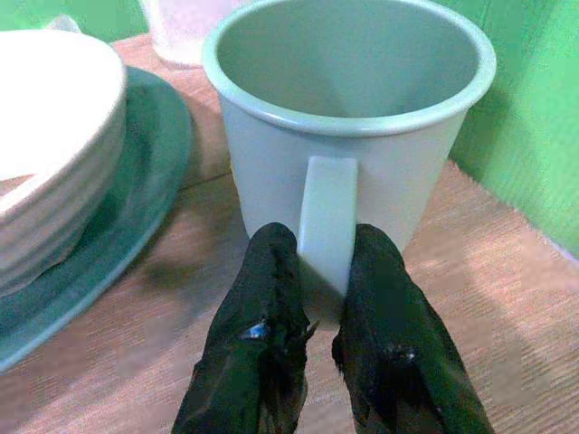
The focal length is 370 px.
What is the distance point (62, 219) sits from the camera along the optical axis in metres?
0.118

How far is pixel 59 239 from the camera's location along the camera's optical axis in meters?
0.124

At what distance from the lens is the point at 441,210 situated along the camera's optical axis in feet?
0.546

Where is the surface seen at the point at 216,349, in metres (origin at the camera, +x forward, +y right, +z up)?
(0.061, -0.012, -0.023)

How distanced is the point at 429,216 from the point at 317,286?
10.8 centimetres

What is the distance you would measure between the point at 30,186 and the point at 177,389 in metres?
0.079

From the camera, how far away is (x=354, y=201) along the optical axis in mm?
84

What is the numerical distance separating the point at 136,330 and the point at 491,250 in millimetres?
146

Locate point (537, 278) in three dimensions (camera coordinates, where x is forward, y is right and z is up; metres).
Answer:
(0.143, 0.097, -0.026)

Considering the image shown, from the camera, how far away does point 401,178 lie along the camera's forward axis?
10.0 centimetres

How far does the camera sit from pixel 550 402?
0.118 meters

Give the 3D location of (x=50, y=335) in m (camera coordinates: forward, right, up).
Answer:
(0.120, -0.079, -0.041)

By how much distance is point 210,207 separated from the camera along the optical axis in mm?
177

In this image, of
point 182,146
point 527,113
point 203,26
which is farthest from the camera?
point 203,26

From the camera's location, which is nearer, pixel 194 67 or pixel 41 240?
pixel 41 240

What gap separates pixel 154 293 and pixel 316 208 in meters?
0.098

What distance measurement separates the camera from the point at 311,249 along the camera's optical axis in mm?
76

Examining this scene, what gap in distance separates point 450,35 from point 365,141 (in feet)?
0.237

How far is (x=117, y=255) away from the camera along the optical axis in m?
0.139

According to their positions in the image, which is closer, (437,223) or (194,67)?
(437,223)

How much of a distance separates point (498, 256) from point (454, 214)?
0.082ft

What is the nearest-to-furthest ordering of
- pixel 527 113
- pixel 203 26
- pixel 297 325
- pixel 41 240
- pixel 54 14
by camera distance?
pixel 297 325 < pixel 41 240 < pixel 527 113 < pixel 203 26 < pixel 54 14

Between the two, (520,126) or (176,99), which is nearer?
(520,126)
